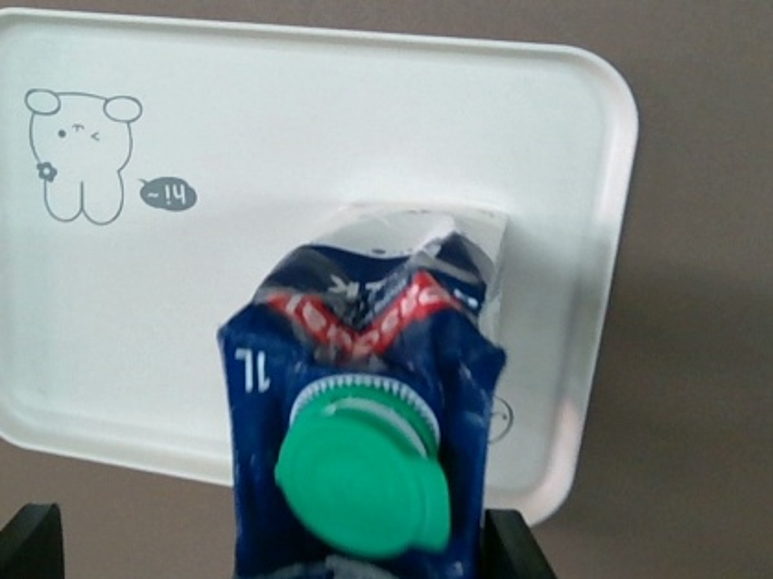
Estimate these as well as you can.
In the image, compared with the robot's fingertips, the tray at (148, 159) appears higher.
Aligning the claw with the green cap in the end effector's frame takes 0.016 m right and 0.026 m up.
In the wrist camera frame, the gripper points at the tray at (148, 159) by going up.
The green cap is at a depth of 0.132 m.
